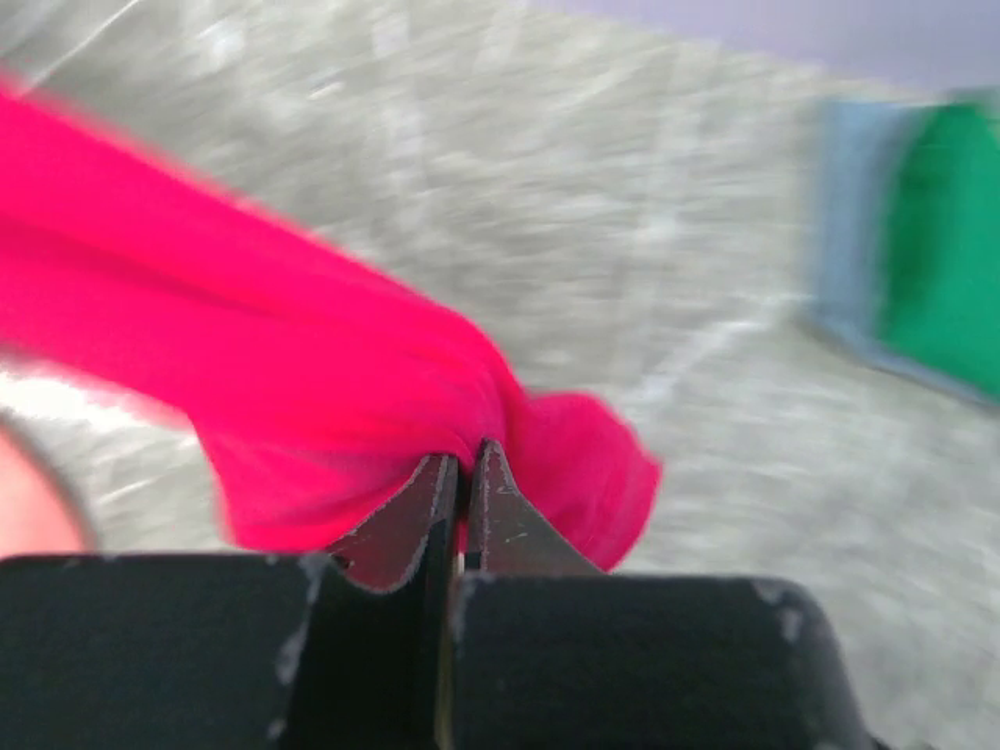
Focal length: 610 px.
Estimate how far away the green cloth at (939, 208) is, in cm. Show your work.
True size ~ 18.9 cm
Edges: (939, 108), (939, 369)
Size in pixels = 369 - 108 = 261 px
Distance = focal length * true size / size in pixels = 610 * 18.9 / 261 = 44.2 cm
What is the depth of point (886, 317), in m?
0.434
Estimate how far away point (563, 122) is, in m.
0.425
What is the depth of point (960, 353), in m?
0.430
